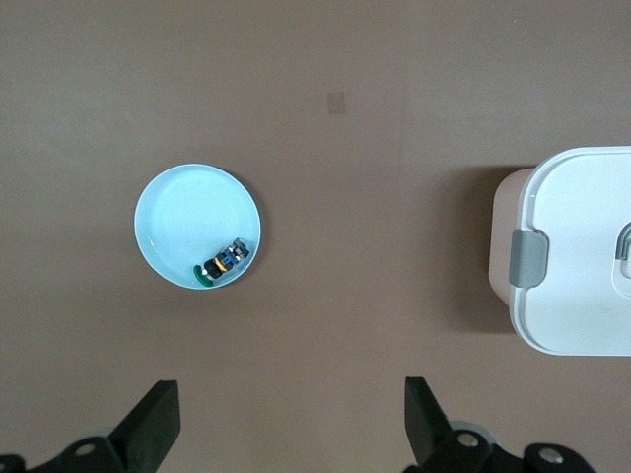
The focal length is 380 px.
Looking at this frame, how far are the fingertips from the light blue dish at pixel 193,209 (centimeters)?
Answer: 44.9 centimeters.
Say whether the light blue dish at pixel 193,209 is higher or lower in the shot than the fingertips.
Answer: Higher.
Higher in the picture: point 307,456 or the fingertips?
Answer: The fingertips.
